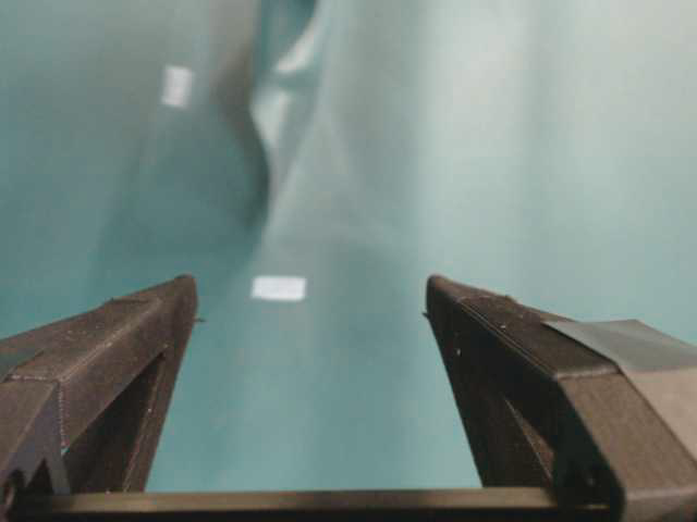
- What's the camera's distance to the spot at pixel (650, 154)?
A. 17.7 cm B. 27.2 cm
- B
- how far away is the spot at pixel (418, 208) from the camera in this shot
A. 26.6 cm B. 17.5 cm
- A
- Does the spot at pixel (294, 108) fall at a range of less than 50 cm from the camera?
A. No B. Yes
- B
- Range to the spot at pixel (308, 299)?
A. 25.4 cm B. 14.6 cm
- A
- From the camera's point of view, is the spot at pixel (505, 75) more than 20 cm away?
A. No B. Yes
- B
